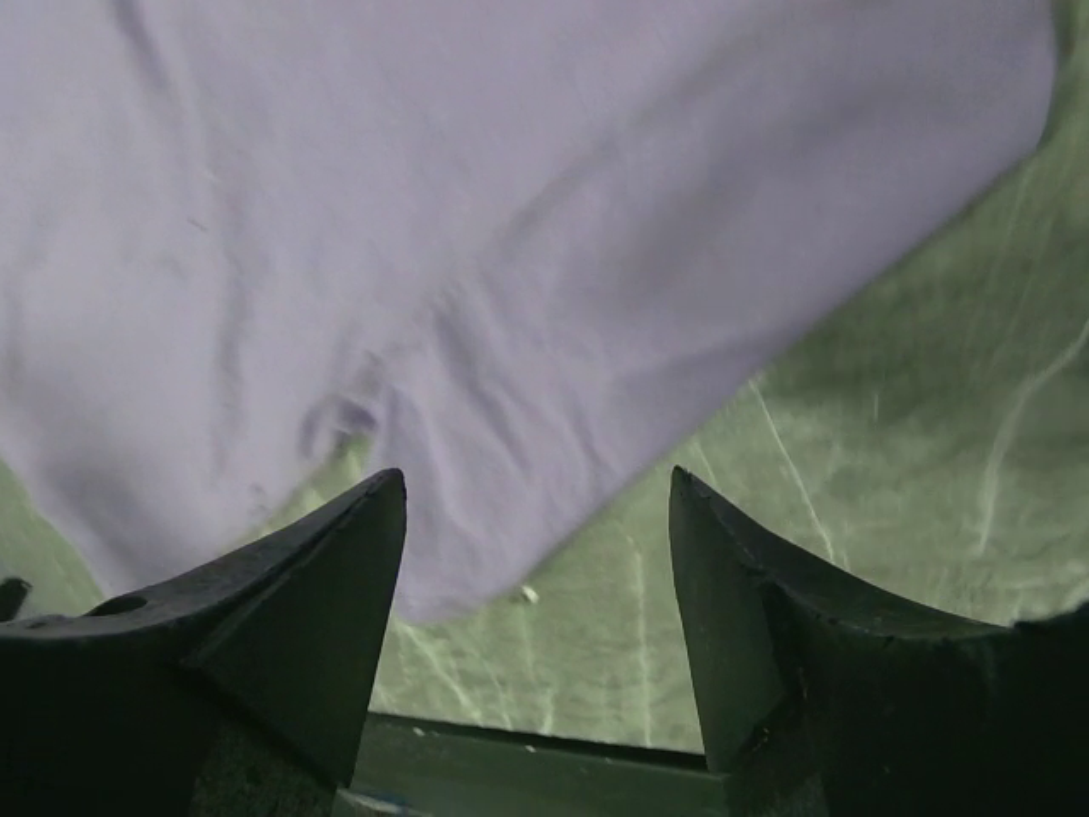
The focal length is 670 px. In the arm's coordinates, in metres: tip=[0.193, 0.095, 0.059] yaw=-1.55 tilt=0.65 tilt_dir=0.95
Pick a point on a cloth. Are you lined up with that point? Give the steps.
Cloth: at (494, 237)
Going straight down, the gripper lands at: (633, 398)
Offset right in the image ≈ -0.044 m
Offset up in the image ≈ 0.039 m
Image right, in the arm's axes = (cos(yaw), sin(yaw)) = (cos(-1.55), sin(-1.55)) = (0.021, -1.000)
Image up, in the arm's axes = (-sin(yaw), cos(yaw)) = (1.000, 0.021)
Move = offset right × image right + offset up × image up = -0.044 × (0.021, -1.000) + 0.039 × (1.000, 0.021) = (0.038, 0.045) m
Target = tip + move = (0.193, 0.095) + (0.038, 0.045) = (0.231, 0.140) m
Distance to move = √(0.038² + 0.045²) = 0.059 m
Lined up (within 0.02 m)? 0.059 ≥ 0.02, so no
